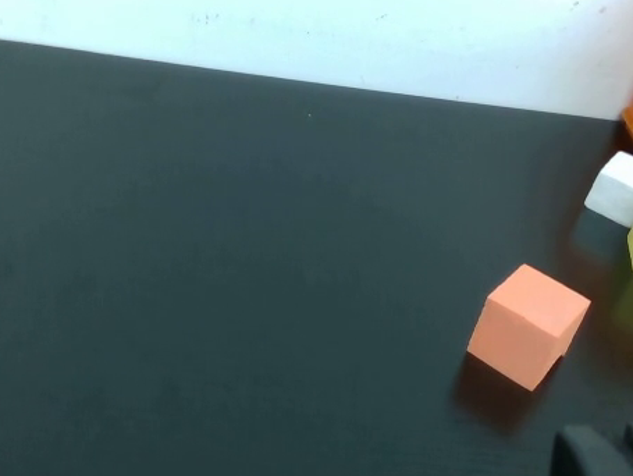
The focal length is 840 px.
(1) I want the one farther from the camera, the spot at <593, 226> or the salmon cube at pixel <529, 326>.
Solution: the spot at <593, 226>
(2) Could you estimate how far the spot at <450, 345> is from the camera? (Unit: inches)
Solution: 16.7 inches
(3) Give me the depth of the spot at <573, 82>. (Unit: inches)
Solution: 25.5 inches
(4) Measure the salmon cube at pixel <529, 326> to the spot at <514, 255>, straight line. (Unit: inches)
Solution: 4.4 inches
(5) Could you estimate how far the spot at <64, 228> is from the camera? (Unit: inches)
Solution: 17.4 inches
